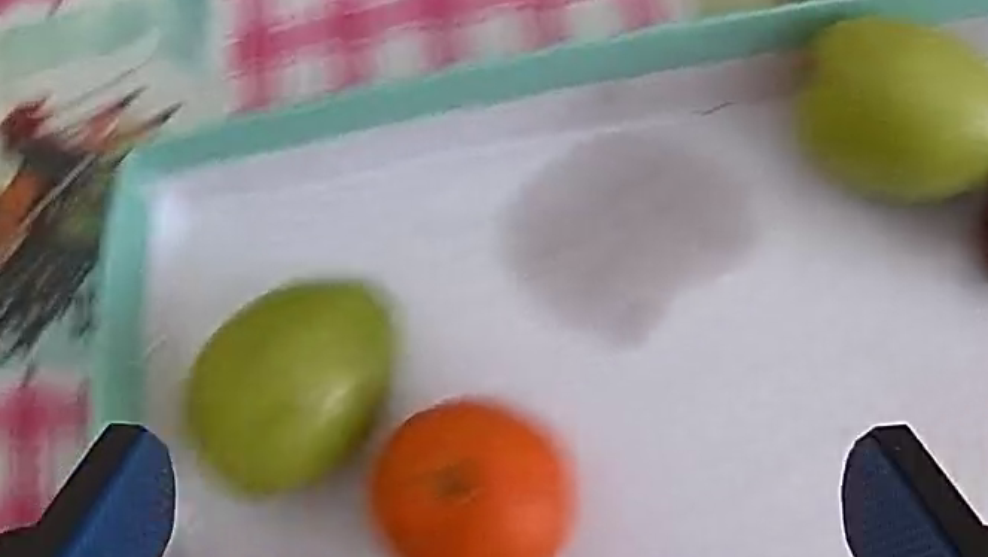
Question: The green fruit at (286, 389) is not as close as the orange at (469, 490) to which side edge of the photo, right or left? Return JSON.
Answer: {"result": "right"}

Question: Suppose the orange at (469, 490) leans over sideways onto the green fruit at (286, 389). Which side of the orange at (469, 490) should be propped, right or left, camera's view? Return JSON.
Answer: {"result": "left"}

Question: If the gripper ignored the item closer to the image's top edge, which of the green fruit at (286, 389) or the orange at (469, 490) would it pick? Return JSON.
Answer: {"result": "the orange"}

